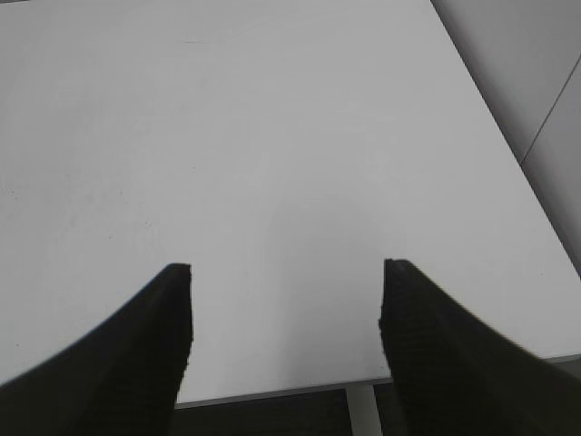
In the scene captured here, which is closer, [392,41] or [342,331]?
[342,331]

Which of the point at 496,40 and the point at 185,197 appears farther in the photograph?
the point at 496,40

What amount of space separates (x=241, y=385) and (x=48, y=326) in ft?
0.541

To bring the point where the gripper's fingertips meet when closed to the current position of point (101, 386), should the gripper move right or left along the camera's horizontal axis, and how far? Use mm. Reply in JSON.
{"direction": "left", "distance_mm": 27}

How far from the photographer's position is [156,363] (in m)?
0.092

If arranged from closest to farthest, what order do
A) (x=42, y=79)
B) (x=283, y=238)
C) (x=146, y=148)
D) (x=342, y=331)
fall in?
(x=342, y=331) → (x=283, y=238) → (x=146, y=148) → (x=42, y=79)

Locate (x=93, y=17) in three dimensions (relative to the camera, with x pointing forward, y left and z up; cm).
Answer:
(61.0, 27.0, 25.0)

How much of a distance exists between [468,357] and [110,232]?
38.8 cm

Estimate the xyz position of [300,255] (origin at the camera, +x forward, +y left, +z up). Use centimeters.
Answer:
(38.6, -0.7, -4.7)

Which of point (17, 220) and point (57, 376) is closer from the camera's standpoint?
point (57, 376)

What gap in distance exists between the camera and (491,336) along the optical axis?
0.082m

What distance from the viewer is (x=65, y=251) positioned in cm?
40.0

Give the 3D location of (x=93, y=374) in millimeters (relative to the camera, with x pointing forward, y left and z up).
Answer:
(71, 31, -27)

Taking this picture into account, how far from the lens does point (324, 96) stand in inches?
19.67

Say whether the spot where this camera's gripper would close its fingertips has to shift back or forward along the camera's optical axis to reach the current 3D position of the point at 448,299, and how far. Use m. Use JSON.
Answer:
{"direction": "back", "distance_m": 0.025}

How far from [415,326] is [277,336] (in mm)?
267

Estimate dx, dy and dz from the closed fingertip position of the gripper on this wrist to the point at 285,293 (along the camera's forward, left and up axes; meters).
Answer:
(0.245, 0.005, -0.051)

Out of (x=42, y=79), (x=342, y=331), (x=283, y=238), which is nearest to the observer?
(x=342, y=331)

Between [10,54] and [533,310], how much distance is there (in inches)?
25.59

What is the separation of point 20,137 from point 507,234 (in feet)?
1.638

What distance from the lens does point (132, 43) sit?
572 mm

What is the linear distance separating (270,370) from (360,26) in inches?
17.05

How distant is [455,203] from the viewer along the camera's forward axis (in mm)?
409

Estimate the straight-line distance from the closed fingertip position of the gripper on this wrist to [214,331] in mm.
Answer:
251

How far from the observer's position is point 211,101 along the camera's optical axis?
50.4 centimetres

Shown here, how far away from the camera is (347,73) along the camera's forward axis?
52.0cm

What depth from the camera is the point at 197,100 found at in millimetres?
506
